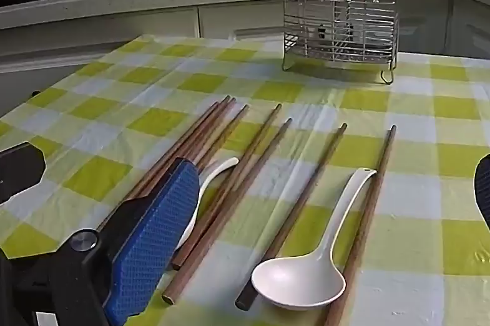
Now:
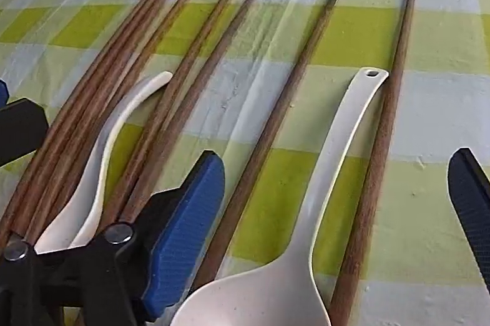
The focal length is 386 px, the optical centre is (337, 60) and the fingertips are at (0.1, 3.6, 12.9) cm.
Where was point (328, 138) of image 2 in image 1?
[340, 201]
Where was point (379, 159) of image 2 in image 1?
[369, 212]
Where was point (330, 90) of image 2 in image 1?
[340, 179]
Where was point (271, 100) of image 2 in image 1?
[304, 181]
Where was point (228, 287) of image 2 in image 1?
[284, 262]
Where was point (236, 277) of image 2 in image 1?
[288, 258]
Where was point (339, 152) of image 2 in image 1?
[346, 208]
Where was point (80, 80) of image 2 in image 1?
[162, 155]
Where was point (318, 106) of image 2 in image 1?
[333, 186]
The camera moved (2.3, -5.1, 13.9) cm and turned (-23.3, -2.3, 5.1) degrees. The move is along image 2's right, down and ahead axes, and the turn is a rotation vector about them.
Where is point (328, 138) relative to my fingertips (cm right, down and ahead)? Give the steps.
In image 1: (340, 201)
Lens distortion: too large to triangulate
Estimated depth ≈ 18.2 cm
Right of the camera = (x - centre x) · depth / focal length = (328 - 337) · 18.2 / 386 = -0.4 cm
Down from the camera = (y - centre y) · depth / focal length = (138 - 60) · 18.2 / 386 = 3.7 cm
Offset = (right, down, depth) - fingertips = (-0.4, 3.7, 18.2) - (0.1, 3.6, 12.9) = (-0.5, 0.1, 5.3) cm
Would closing now pinch that exact spot? no
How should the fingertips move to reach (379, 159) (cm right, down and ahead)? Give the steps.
In image 1: (369, 212)
Lens distortion: too large to triangulate
Estimated depth ≈ 17.4 cm
Right of the camera = (x - centre x) · depth / focal length = (379 - 337) · 17.4 / 386 = 1.9 cm
Down from the camera = (y - centre y) · depth / focal length = (159 - 60) · 17.4 / 386 = 4.5 cm
Offset = (right, down, depth) - fingertips = (1.9, 4.5, 17.4) - (0.1, 3.6, 12.9) = (1.8, 0.9, 4.5) cm
Would closing now pinch that exact spot? no
